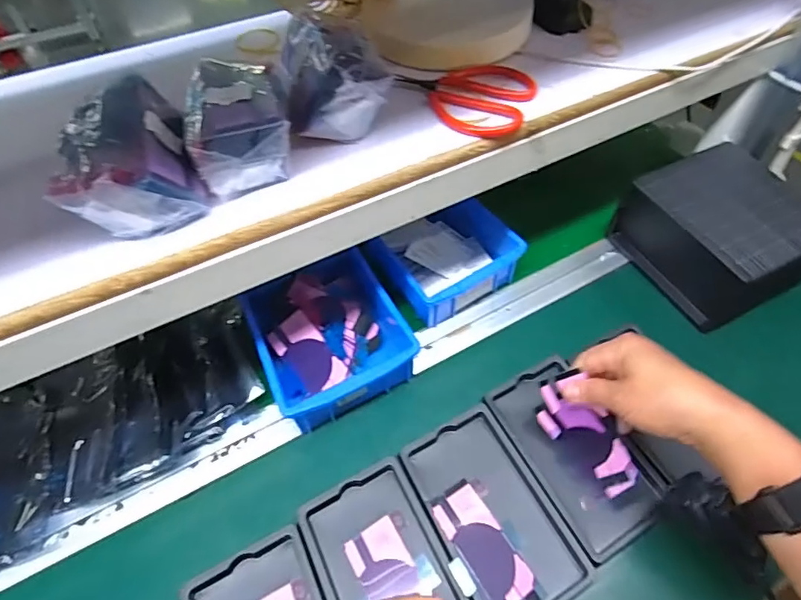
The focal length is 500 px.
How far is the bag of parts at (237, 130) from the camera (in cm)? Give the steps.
Edges: (226, 61), (226, 201)
Actual span ≈ 9.7 cm
Apparent span = 201 - 61 = 140 px
Depth = focal length × actual span / apparent span = 500 × 9.7 / 140 = 34.6 cm
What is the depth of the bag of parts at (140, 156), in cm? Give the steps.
Edges: (46, 197), (213, 197)
Actual span ≈ 10.8 cm
Apparent span = 213 - 46 = 167 px
Depth = focal length × actual span / apparent span = 500 × 10.8 / 167 = 32.3 cm
